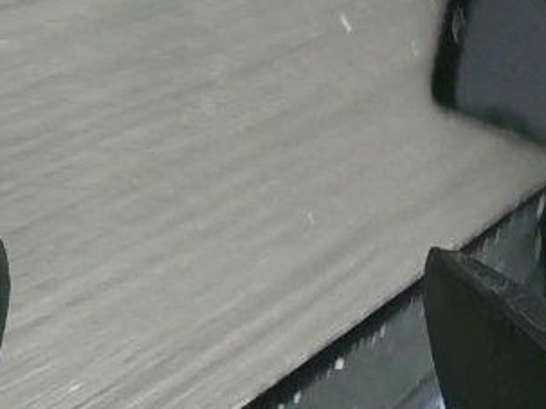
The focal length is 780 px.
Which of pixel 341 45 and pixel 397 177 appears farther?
pixel 397 177

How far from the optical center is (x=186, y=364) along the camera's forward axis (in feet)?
0.91

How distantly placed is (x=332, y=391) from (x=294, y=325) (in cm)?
4.6

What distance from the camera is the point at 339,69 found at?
0.31 m

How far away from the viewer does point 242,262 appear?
287 millimetres

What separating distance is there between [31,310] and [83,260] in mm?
22

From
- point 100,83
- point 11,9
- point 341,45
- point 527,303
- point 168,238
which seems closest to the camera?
point 527,303

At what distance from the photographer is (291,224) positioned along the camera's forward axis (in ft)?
1.00

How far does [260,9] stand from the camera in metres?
0.27

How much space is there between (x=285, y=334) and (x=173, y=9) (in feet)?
0.45

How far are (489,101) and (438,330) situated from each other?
0.25 m

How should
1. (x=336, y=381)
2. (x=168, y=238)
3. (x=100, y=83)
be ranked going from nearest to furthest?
(x=100, y=83) → (x=168, y=238) → (x=336, y=381)

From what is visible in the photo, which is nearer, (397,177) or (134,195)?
(134,195)

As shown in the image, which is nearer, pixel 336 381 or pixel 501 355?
pixel 501 355

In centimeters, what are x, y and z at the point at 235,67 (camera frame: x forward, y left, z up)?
(26.7, 1.3, 4.7)

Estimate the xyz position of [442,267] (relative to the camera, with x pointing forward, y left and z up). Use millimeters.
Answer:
(139, -29, -11)

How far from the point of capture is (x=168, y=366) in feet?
0.89

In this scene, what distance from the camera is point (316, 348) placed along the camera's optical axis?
1.083 feet

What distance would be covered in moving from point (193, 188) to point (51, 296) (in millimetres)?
61

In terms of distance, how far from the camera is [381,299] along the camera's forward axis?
0.36 metres

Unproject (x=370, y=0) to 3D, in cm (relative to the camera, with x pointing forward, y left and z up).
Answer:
(31.6, -3.9, 8.3)

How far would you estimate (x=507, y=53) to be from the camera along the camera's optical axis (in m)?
0.38

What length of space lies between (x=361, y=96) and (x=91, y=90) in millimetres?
131
